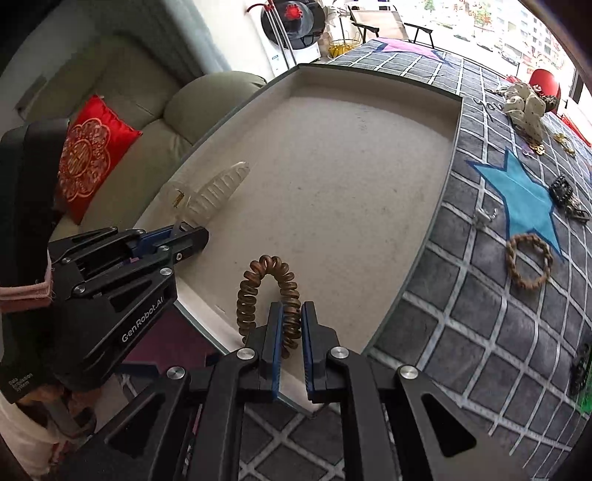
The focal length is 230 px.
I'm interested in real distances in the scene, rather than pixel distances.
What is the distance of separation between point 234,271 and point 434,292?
137mm

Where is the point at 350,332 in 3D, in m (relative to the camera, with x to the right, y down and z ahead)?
(0.036, 0.047, 0.125)

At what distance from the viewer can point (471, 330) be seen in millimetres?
104

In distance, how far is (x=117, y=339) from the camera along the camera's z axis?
0.228 feet

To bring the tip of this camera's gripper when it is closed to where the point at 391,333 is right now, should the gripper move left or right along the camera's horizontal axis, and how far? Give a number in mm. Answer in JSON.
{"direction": "right", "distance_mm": 59}

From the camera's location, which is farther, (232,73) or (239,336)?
(232,73)

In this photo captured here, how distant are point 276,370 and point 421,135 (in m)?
0.22

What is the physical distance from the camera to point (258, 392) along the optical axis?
0.06 meters

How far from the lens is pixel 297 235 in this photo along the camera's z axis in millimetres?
158

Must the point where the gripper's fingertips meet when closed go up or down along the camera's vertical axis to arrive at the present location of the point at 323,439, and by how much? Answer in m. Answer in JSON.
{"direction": "down", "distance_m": 0.076}

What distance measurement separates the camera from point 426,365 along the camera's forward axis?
0.346 ft

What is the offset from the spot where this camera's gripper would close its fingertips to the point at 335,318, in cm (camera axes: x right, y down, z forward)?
(2.6, 0.3, 0.1)

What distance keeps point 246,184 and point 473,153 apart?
22.1 centimetres

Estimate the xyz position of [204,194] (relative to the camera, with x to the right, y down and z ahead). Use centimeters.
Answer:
(-6.8, -4.7, 17.0)

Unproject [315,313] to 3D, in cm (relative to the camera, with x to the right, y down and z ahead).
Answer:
(1.2, 2.9, 10.5)

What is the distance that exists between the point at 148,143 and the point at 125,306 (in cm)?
61.0

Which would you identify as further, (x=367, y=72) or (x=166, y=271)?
(x=367, y=72)

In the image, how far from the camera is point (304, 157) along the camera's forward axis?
0.611 feet

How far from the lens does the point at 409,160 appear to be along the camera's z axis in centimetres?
16.0

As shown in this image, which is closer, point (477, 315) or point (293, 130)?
point (477, 315)

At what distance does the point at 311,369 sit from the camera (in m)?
0.07

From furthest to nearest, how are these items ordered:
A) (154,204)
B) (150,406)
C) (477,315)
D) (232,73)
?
1. (232,73)
2. (154,204)
3. (477,315)
4. (150,406)

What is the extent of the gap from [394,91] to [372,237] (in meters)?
0.18

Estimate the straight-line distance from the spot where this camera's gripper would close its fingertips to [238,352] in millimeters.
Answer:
56

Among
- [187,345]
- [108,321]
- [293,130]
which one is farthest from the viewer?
[293,130]

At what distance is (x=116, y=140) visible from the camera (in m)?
0.54

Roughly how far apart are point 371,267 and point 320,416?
98mm
